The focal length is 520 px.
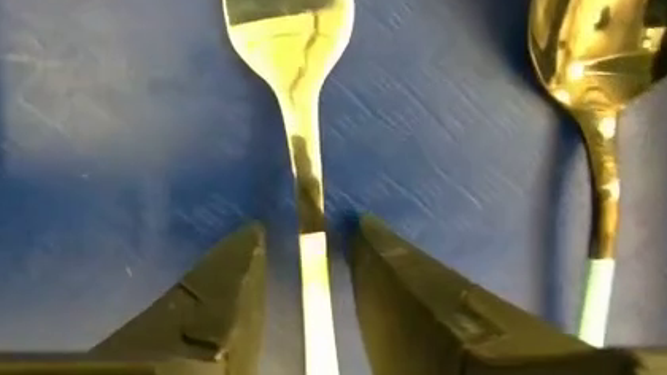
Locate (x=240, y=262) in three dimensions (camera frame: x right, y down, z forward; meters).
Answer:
(-0.015, 0.012, 0.082)

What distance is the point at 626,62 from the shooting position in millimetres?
105

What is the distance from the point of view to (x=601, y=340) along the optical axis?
0.415 feet

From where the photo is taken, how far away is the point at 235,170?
4.36 inches

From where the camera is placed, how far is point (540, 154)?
123 mm

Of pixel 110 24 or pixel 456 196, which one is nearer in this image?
pixel 110 24

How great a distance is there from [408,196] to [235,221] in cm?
3.9

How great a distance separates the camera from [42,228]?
10.5 cm

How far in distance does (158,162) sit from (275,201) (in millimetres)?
27

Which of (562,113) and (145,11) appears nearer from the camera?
(145,11)

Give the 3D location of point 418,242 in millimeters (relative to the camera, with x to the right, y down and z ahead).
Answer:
(19, 12, 122)

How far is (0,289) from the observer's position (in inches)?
4.15

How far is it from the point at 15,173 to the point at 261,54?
5.8cm

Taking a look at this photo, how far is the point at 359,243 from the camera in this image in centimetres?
9.7

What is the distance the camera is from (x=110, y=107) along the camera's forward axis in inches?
4.07

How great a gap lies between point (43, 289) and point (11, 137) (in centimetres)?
3.4

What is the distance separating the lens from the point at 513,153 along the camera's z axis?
0.400ft

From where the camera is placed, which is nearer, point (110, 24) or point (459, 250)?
point (110, 24)

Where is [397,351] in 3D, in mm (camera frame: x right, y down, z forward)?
(9, 25, 80)

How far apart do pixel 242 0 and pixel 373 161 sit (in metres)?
0.044

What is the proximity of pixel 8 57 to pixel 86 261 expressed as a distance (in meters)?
0.046
